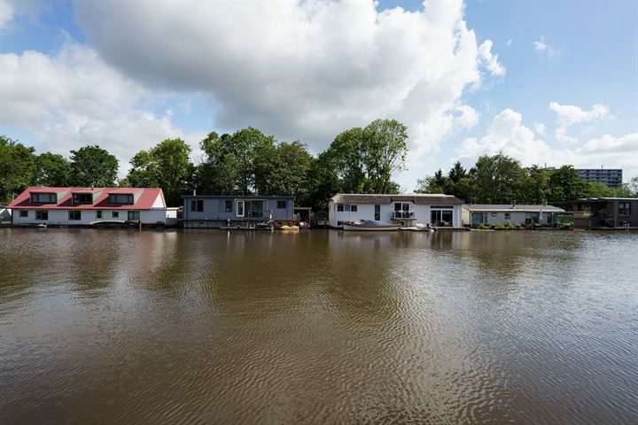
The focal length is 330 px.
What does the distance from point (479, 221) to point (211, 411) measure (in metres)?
47.1

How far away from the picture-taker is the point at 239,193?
49188 mm

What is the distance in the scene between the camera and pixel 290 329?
681 cm

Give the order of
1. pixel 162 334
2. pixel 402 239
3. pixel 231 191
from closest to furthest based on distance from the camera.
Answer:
pixel 162 334
pixel 402 239
pixel 231 191

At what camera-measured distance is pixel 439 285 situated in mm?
10859

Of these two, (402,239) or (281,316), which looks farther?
(402,239)

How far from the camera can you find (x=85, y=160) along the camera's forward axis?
5441cm

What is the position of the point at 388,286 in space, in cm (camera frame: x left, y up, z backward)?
(-226, -241, -1066)

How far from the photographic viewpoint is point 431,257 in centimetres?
1736

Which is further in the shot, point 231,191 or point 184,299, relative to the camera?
point 231,191

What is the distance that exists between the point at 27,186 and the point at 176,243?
45.9 meters

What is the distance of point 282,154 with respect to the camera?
46219 millimetres

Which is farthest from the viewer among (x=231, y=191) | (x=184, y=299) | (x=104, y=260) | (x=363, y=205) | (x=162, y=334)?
(x=231, y=191)

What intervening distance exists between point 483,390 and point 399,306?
383 centimetres

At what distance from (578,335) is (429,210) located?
1398 inches

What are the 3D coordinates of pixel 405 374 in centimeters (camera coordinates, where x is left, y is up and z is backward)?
(-133, -249, -504)

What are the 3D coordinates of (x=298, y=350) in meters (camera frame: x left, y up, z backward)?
(0.37, -2.46, -5.84)

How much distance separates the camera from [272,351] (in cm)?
579

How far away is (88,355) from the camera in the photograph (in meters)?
5.55

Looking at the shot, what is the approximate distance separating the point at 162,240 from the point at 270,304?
19.2 meters

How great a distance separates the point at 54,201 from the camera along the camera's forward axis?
3981 centimetres

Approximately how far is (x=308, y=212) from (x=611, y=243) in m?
32.0

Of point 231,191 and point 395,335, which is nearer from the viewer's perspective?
point 395,335
